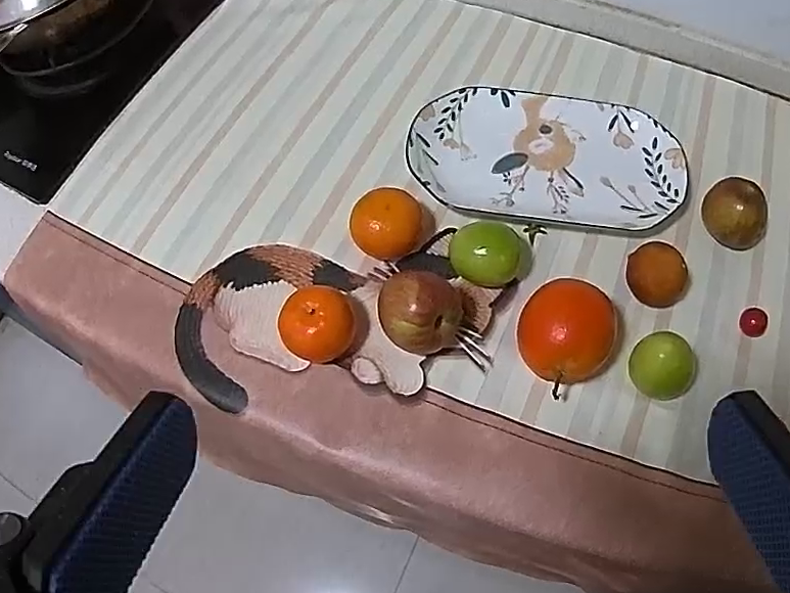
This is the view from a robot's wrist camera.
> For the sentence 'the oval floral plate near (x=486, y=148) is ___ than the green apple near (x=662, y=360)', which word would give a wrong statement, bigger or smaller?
Smaller.
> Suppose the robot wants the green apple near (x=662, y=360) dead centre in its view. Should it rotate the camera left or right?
Right.
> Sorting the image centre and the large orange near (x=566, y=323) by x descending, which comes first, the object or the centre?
The object.
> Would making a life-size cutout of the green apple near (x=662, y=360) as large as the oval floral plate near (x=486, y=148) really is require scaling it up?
Yes.
